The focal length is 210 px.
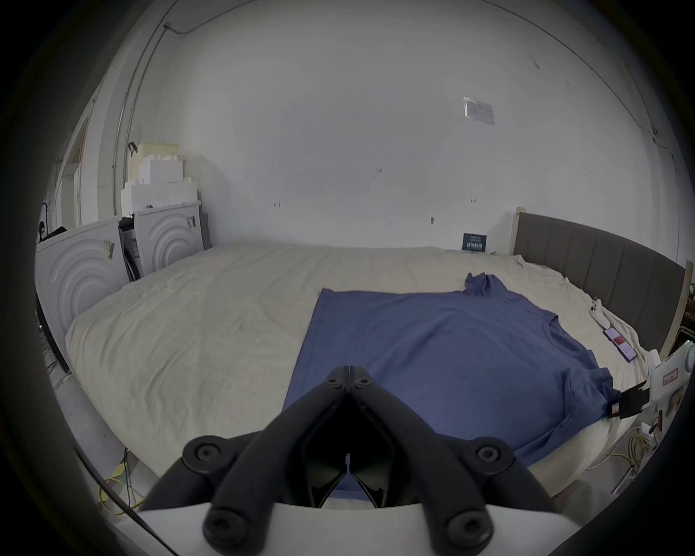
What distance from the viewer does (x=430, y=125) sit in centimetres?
94.9

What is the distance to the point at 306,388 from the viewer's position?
278mm

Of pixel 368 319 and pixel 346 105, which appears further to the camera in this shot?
pixel 346 105

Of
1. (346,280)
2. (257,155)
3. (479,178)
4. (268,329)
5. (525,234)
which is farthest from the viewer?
(257,155)

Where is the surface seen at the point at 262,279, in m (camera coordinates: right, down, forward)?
(-0.296, 0.002, 0.666)

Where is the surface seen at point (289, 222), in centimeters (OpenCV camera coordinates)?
(-38.2, -36.6, 126.4)

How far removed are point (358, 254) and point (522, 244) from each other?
3.307ft

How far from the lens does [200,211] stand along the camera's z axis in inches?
47.53

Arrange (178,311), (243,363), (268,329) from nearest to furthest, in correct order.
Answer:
(243,363) → (268,329) → (178,311)

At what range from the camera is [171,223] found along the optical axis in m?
0.922

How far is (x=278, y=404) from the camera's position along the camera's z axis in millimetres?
246

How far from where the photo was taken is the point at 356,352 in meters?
0.357

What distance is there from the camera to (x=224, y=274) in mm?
705

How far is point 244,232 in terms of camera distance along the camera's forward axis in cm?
132.3

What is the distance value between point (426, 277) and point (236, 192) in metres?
1.330

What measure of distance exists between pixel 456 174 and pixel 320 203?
861mm

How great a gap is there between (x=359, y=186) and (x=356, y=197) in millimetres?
71

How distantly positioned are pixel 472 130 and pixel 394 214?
0.788m

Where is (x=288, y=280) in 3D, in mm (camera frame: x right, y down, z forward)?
(-196, 7, 654)

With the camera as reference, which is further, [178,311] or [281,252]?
[281,252]

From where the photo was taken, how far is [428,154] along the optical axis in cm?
102.1

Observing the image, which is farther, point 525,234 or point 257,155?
point 257,155

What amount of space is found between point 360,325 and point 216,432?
337 millimetres
